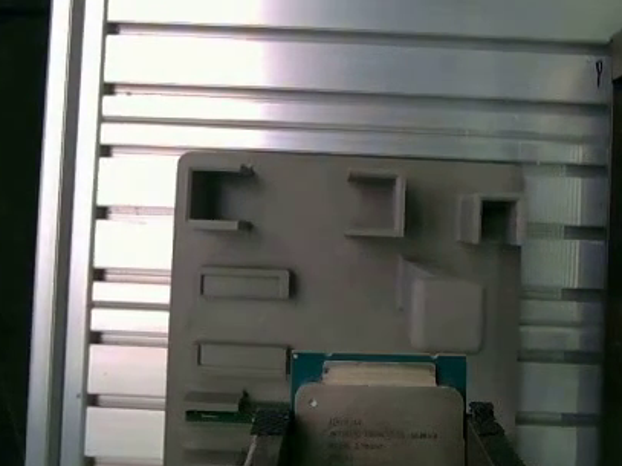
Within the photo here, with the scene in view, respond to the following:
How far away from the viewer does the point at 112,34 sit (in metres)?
0.396

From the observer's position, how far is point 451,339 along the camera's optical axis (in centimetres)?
24.0

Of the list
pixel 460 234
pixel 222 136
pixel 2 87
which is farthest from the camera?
pixel 2 87

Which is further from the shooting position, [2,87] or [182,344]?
[2,87]

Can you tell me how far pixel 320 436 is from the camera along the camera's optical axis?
0.153m

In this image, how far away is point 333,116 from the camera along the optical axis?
388mm

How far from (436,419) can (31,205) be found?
4.153 feet

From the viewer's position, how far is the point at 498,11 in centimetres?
37.9

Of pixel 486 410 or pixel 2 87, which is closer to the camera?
pixel 486 410

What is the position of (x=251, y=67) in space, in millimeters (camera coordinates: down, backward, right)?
(-107, -389, -38)

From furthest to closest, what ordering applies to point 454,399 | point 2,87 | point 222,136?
1. point 2,87
2. point 222,136
3. point 454,399

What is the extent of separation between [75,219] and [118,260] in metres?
0.038

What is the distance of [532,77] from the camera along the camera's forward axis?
0.380m

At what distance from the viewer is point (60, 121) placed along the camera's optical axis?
1.294 feet

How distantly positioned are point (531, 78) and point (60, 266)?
327 millimetres

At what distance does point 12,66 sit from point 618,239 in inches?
48.98

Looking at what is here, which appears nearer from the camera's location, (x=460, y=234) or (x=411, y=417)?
(x=411, y=417)

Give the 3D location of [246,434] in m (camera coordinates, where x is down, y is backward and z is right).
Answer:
(0.125, -0.386, -0.039)

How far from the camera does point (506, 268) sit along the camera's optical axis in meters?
0.378

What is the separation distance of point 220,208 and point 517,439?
0.238 m

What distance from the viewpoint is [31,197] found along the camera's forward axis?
1260 millimetres

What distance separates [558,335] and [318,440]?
0.278m

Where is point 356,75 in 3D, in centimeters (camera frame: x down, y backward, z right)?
(-10.2, -38.6, 3.0)
